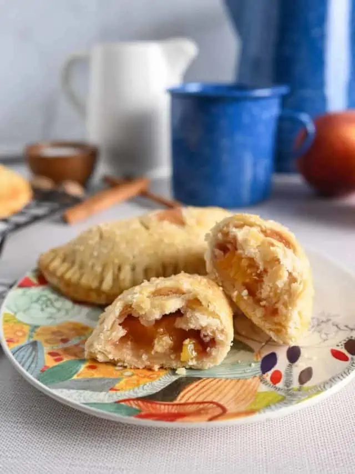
Question: Could you tell me how long the wooden bowl is in the real world?
1) 14.7 cm
2) 9.1 cm
3) 5.7 cm
Answer: 3

Question: Grasp planning: width of the white ceramic pitcher?
1) 2.9 cm
2) 11.4 cm
3) 5.8 cm
Answer: 2

Question: Hey, how wide's the cinnamon stick at (105, 200)?
Answer: 1.3 cm

Question: Find the distance between the blue enamel mug at (227, 141) and the wooden bowl at (62, 160).
1) 13.7 cm
2) 64.3 cm
3) 29.6 cm
Answer: 1

